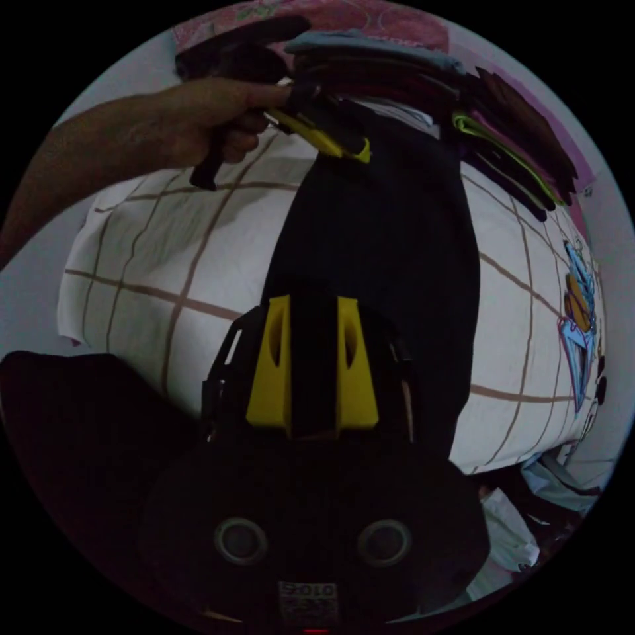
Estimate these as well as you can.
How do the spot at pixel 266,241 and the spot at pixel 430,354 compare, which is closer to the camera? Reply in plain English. Looking at the spot at pixel 266,241 and the spot at pixel 430,354, the camera sits closer to the spot at pixel 430,354.
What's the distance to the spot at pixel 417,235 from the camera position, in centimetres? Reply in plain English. The z-distance from the camera to the spot at pixel 417,235 is 21.0cm.
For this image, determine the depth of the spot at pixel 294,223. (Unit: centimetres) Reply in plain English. The estimated depth of the spot at pixel 294,223 from the camera is 22.5cm.
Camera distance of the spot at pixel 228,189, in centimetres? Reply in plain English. Seen from the camera, the spot at pixel 228,189 lies at a depth of 25.5cm.
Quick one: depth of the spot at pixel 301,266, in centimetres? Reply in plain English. The spot at pixel 301,266 lies at roughly 22.0cm from the camera.
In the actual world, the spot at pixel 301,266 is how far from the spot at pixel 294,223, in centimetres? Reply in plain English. Going straight from the spot at pixel 301,266 to the spot at pixel 294,223 covers 6.5cm.
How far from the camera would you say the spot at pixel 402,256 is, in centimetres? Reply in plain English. Along the camera's viewing axis, the spot at pixel 402,256 is 21.3cm out.
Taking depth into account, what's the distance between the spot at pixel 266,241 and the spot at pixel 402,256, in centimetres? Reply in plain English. The distance separating the spot at pixel 266,241 and the spot at pixel 402,256 is roughly 18.8cm.
